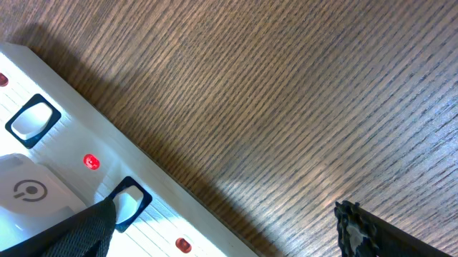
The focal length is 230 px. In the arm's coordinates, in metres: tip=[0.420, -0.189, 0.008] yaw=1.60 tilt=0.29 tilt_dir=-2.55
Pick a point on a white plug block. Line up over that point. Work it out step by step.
White plug block: at (127, 199)
Going straight down, the gripper lands at: (233, 190)
Offset right in the picture ≈ -0.043 m
Offset up in the picture ≈ 0.002 m
Picture right, in the arm's axes = (cos(yaw), sin(yaw)) = (cos(1.60), sin(1.60)) = (-0.029, 1.000)
Picture up, in the arm's axes = (-sin(yaw), cos(yaw)) = (-1.000, -0.029)
Move = offset right · picture right + offset up · picture up = -0.043 · (-0.029, 1.000) + 0.002 · (-1.000, -0.029) = (-0.001, -0.043) m
New position = tip + move = (0.420, -0.189) + (-0.001, -0.043) = (0.419, -0.232) m
Distance to move = √((-0.001)² + (-0.043)²) = 0.043 m
Lined up to begin with (within 0.02 m)? 0.043 ≥ 0.02, so no
